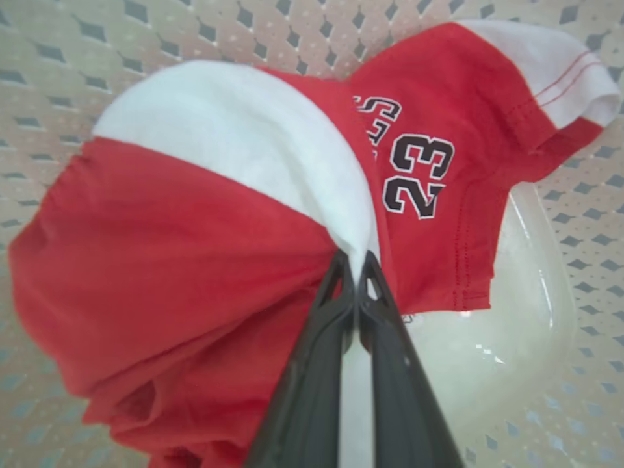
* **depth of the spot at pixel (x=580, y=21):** 3.5 inches
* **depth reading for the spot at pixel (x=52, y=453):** 5.4 inches
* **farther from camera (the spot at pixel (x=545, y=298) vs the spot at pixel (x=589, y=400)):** the spot at pixel (x=545, y=298)
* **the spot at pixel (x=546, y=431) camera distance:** 4.6 inches
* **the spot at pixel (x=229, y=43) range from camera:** 4.8 inches
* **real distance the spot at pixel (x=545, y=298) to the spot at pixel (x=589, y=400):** 2.0 inches
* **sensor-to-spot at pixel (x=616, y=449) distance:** 3.7 inches
